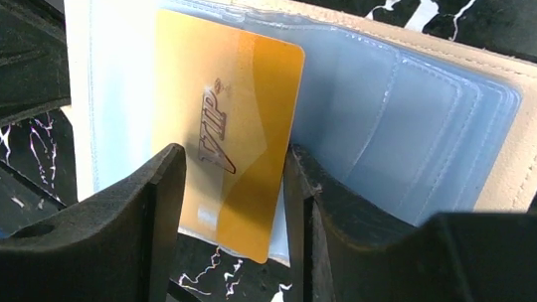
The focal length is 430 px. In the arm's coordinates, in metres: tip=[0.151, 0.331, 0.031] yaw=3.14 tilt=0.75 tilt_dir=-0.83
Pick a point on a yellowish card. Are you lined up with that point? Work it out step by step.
Yellowish card: pixel (230, 108)
Going straight down, the gripper lands at: (231, 153)
Gap right in the picture ≈ 0.001 m
Gap up in the picture ≈ 0.018 m
Picture right, in the arm's axes = (cos(yaw), sin(yaw)) = (cos(3.14), sin(3.14)) = (-1.000, 0.002)
Picture up, in the arm's axes = (-sin(yaw), cos(yaw)) = (-0.002, -1.000)
Move = gap right · picture right + gap up · picture up = 0.001 · (-1.000, 0.002) + 0.018 · (-0.002, -1.000) = (-0.001, -0.018) m
Goal = tip + move = (0.151, 0.331) + (-0.001, -0.018) = (0.150, 0.313) m
Distance to move = √((-0.001)² + (-0.018)²) = 0.018 m
Lined up (within 0.02 m)? 0.018 < 0.02, so yes
